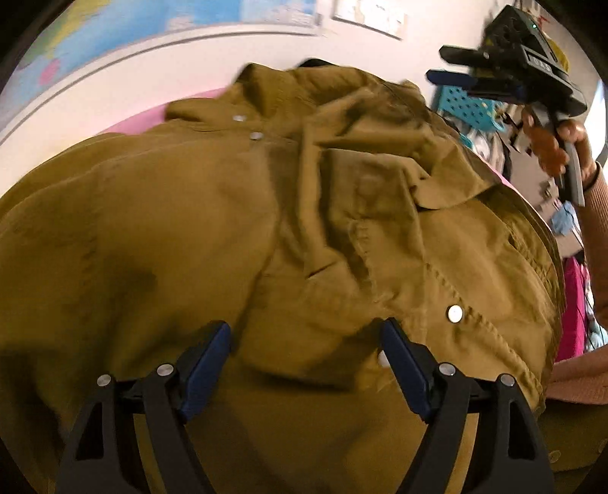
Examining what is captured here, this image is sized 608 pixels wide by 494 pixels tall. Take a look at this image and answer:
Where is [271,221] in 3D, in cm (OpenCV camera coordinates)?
(-2.1, -2.7, 15.3)

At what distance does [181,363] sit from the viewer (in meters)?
0.072

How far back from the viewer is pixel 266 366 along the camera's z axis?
0.361 feet

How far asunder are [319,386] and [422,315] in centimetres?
7.4

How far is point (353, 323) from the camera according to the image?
122mm

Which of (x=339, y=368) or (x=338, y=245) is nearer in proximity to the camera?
(x=339, y=368)

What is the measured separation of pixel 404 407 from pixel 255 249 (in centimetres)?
12.9

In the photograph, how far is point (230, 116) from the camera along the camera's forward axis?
0.225m

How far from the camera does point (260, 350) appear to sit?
0.114m

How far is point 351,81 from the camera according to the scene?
0.245 meters

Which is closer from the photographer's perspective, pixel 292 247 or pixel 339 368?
pixel 339 368

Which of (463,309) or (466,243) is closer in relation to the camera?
(463,309)

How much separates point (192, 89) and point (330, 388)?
361 mm

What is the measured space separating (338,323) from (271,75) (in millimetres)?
292

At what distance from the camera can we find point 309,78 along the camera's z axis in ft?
0.786

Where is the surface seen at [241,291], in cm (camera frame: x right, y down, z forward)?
(-3.6, 1.7, 13.2)

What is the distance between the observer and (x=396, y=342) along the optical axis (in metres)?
0.090
